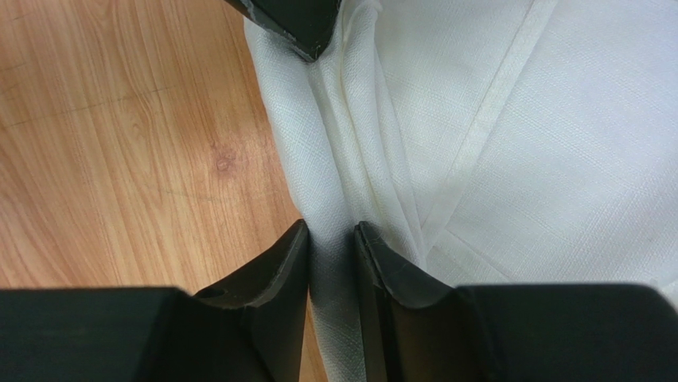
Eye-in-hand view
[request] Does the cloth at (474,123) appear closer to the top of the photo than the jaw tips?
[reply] Yes.
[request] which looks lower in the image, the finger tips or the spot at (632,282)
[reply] The spot at (632,282).
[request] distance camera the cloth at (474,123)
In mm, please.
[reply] Approximately 150mm.
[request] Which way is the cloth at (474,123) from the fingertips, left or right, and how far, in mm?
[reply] 62mm to the right.
